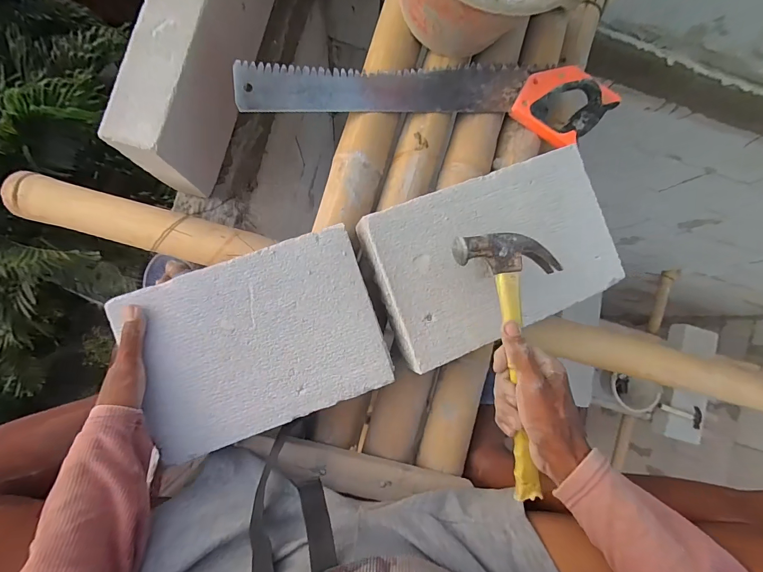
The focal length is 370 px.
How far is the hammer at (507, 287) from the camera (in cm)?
39.2
